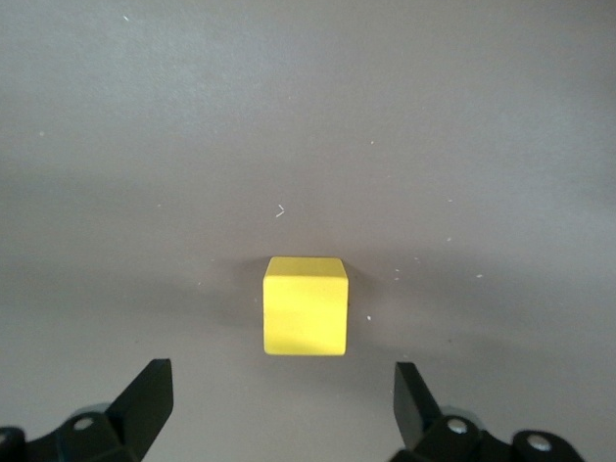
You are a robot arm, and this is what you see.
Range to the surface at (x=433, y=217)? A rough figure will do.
10 in.
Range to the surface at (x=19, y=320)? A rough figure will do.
11 in.
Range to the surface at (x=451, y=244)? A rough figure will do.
10 in.
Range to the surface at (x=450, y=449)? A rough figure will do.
4 in.
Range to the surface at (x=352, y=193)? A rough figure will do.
10 in.
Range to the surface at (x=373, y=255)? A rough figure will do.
10 in.
